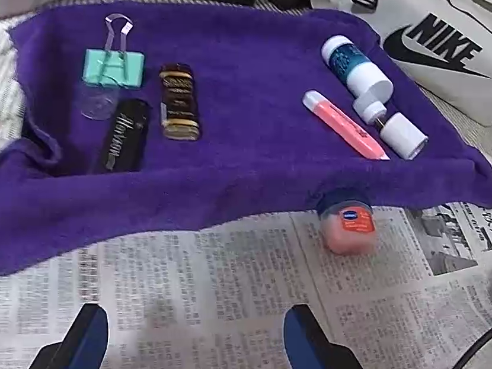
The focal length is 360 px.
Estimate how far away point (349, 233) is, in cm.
19.2
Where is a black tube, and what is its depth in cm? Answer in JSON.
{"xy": [126, 136], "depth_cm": 20.9}
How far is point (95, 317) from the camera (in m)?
0.107
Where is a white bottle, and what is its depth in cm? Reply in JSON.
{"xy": [356, 68], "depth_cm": 28.4}
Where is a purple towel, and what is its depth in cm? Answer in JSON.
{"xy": [249, 68], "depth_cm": 29.6}
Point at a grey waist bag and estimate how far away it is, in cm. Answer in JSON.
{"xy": [433, 38], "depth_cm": 31.1}
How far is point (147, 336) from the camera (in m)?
0.160
